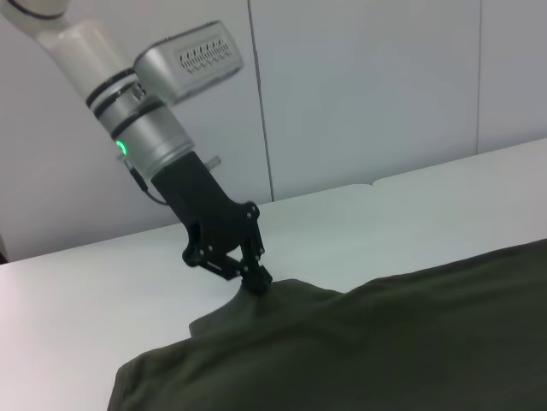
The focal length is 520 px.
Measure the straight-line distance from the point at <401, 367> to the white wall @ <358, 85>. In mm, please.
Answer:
536 mm.
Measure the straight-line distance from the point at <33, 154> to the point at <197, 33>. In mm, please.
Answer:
395 mm.
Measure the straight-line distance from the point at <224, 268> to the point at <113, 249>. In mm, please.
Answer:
275 mm.
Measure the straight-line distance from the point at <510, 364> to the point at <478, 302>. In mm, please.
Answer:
91 mm.
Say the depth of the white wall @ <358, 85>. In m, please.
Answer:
0.832 m.
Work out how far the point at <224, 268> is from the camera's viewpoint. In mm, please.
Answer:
515 mm.
